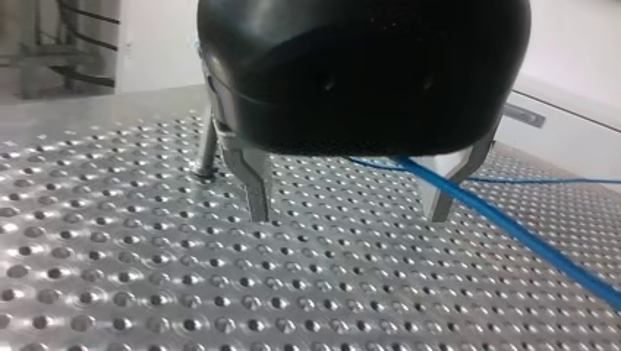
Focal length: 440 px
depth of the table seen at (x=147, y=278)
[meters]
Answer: 0.209
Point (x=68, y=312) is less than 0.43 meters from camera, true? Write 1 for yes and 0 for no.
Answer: 1
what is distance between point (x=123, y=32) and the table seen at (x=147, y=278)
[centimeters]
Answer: 159.8
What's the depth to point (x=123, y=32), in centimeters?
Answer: 157.0
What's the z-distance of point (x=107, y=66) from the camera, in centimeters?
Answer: 194.8
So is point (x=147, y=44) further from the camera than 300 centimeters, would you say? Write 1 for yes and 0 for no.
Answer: 0
